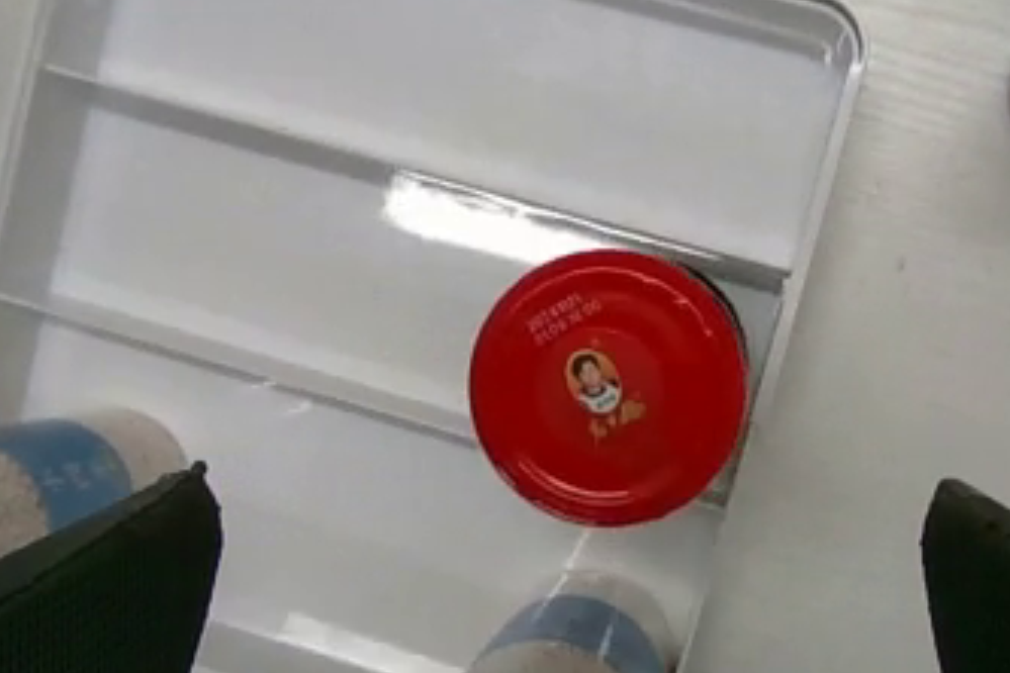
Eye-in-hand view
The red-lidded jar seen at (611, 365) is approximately 2.6 in in width.
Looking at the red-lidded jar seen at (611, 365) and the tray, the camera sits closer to the red-lidded jar.
